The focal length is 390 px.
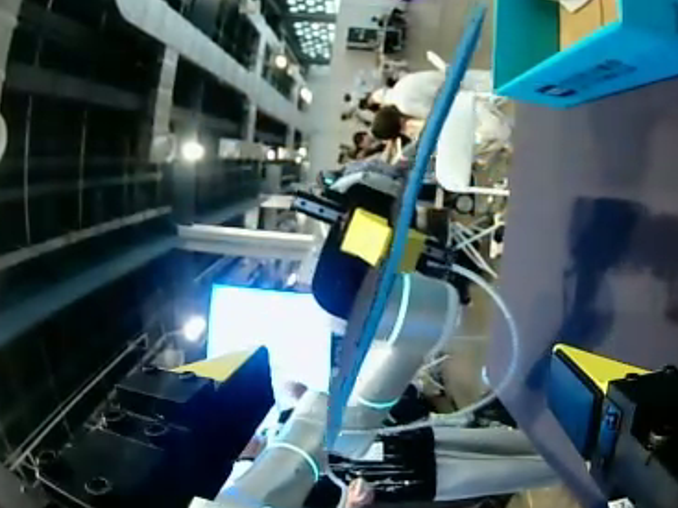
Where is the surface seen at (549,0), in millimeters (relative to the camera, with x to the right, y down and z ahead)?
(381, -477, 539)

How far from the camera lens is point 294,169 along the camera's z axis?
757.4cm

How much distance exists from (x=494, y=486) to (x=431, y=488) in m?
0.27

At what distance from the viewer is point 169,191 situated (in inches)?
256.45

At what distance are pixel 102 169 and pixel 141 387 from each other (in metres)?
6.11

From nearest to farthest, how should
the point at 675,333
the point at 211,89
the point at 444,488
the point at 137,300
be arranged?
the point at 675,333 < the point at 444,488 < the point at 137,300 < the point at 211,89

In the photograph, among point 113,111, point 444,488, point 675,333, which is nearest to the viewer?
point 675,333

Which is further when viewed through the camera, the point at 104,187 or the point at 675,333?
the point at 104,187

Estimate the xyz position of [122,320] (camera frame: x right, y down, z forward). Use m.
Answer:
(-3.530, 1.137, 5.552)

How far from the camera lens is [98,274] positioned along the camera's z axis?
16.754ft

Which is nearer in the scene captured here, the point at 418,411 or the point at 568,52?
the point at 568,52

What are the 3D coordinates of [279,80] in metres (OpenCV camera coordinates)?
(-1.320, -3.484, 7.361)

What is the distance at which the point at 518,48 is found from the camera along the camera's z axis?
1.855 feet

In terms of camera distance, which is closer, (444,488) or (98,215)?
(444,488)

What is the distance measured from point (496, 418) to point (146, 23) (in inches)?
255.83

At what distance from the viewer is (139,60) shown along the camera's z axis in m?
5.00

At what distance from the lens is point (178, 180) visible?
21.652 feet

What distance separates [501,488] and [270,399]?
1.72m

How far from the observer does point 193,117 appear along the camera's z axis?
258.88 inches

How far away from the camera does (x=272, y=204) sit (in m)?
7.53

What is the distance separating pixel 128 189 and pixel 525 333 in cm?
626.8

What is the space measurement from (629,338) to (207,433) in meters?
0.52

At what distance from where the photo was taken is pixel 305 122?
7369 millimetres
